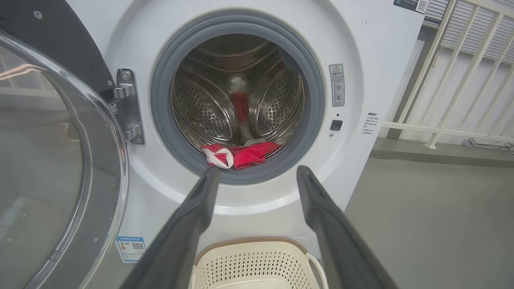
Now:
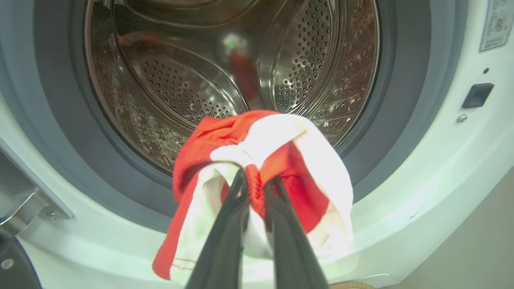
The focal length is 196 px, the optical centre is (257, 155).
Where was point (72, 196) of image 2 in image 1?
[152, 133]
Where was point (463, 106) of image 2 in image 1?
[330, 129]
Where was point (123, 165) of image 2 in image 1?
[174, 127]
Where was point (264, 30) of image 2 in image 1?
[257, 79]
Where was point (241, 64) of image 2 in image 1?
[239, 96]
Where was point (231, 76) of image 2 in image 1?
[232, 102]
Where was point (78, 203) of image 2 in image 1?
[152, 137]
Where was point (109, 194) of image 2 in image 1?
[170, 135]
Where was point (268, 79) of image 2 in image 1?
[255, 109]
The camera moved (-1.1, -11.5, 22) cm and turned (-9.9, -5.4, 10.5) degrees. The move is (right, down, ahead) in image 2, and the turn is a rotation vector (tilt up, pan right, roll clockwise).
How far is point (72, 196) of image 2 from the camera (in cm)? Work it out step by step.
Match in image 1: (152, 133)
Lens distortion: too large to triangulate
Depth by eye ≈ 17.7 cm
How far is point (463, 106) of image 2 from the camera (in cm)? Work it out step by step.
Match in image 1: (330, 129)
Lens distortion: too large to triangulate
Depth by eye ≈ 17.3 cm
